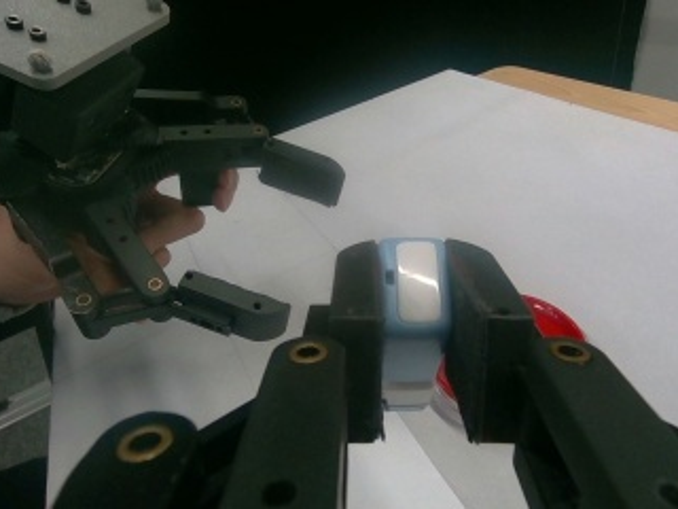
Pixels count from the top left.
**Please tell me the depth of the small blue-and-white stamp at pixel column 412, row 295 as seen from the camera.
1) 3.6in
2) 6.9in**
1

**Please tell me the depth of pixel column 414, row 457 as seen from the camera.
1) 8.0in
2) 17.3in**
1

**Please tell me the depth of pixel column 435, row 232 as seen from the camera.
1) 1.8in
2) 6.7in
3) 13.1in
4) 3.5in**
3

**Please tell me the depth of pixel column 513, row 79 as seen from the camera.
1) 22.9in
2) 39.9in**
1

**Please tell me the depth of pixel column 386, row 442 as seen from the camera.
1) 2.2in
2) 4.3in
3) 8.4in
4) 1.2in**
3

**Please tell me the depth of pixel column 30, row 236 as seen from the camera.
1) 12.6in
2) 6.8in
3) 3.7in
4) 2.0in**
2

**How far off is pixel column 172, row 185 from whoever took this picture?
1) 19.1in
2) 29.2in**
1

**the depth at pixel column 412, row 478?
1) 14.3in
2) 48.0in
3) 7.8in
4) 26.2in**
3

